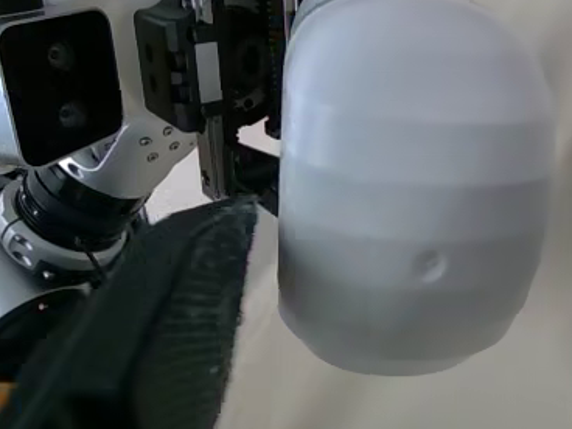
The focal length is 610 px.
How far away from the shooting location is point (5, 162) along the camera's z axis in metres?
0.19

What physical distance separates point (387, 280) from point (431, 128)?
22mm

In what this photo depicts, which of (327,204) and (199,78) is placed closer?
(327,204)

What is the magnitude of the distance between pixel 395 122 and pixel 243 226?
0.03 m

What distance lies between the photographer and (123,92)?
0.690ft

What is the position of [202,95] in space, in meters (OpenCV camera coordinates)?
(-0.025, -0.037, 0.190)

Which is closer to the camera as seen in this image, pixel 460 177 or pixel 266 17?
pixel 460 177

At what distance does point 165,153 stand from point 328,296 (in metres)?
0.23

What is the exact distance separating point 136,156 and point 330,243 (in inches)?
9.13

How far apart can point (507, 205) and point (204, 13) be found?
0.13 m

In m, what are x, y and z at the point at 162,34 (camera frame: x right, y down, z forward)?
(-0.037, -0.055, 0.188)

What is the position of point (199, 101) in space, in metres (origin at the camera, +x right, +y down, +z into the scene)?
(-0.026, -0.035, 0.191)

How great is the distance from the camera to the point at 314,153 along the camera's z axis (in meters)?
0.09

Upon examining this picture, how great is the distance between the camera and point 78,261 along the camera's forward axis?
0.34 m

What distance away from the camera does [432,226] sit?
0.08 metres

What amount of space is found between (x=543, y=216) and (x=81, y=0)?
161 millimetres

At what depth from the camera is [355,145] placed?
83mm

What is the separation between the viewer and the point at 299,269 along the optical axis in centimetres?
9.4

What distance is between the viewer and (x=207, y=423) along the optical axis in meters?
0.08

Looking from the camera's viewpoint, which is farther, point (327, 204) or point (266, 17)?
point (266, 17)

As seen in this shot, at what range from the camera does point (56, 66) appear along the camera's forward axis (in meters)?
0.19
